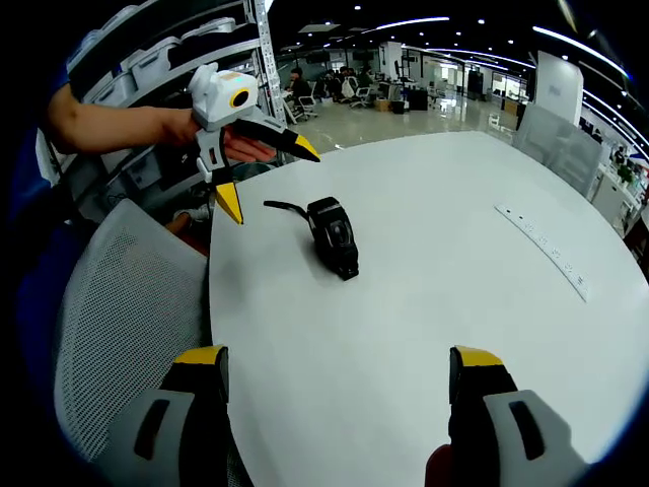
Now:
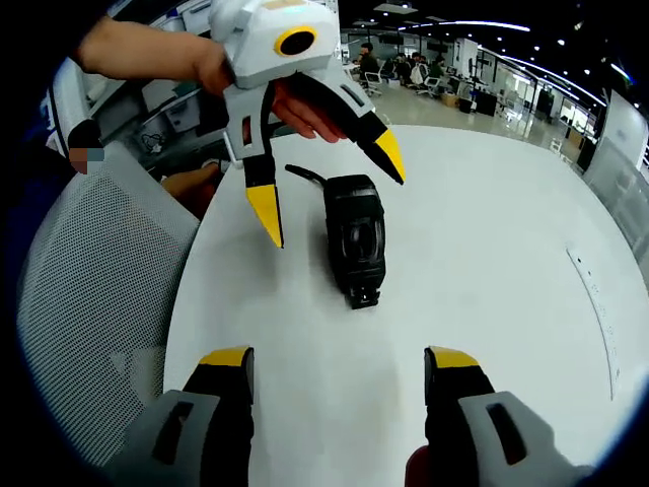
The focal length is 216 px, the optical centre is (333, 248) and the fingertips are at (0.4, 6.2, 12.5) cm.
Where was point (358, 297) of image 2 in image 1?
[345, 271]
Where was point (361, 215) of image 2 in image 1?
[335, 219]
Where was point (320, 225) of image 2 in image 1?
[308, 237]
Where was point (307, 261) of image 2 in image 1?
[305, 261]
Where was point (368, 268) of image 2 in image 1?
[346, 251]
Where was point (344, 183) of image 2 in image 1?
[318, 205]
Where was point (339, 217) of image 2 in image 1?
[322, 223]
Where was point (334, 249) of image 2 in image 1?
[321, 247]
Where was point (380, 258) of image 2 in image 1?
[352, 243]
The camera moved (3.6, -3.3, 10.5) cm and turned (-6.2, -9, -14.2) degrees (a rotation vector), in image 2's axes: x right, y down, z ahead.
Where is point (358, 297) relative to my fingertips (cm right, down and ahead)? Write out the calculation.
Same point in image 1: (345, 271)
Lens distortion: small
Corrected for the turn = (345, 271) rotated by (6.2, 9, 14.2) degrees = (376, 254)
Disparity in y = 254 - 297 = -43 px
Pixels from centre = 254 - 248 = 6 px
Depth = (focal length * move down - pixels from centre * move ahead) / disparity = (216 * (-3.3) - 6 * 10.5) / (-43) = (-712.8 - 63) / (-43) = -775.8 / (-43) = 18.0 cm
Right of the camera = (x - centre x) * depth / focal length = (358 - 333) * 18.0 / 216 = 2.1 cm
Down from the camera = (y - centre y) * depth / focal length = (297 - 248) * 18.0 / 216 = 4.1 cm
From the fingertips = (right, down, depth) - fingertips = (2.1, 4.1, 18.0) - (0.4, 6.2, 12.5) = (1.7, -2.1, 5.5) cm
Would the fingertips close on that exact spot? no
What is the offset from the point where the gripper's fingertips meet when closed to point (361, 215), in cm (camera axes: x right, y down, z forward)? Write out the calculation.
Same point in image 1: (335, 219)
Lens distortion: small
Corrected for the turn = (335, 219) rotated by (6.2, 9, 14.2) degrees = (380, 200)
Disparity in x = 380 - 361 = 19 px
Pixels from centre = 380 - 333 = 47 px
Depth = (focal length * move right - pixels from centre * move ahead) / disparity = (216 * 3.6 - 47 * 10.5) / 19 = (777.6 - 493.5) / 19 = 284.1 / 19 = 15.0 cm
Right of the camera = (x - centre x) * depth / focal length = (361 - 333) * 15.0 / 216 = 1.9 cm
Down from the camera = (y - centre y) * depth / focal length = (215 - 248) * 15.0 / 216 = -2.3 cm
From the fingertips = (right, down, depth) - fingertips = (1.9, -2.3, 15.0) - (0.4, 6.2, 12.5) = (1.5, -8.5, 2.5) cm
Would the fingertips close on that exact spot? no
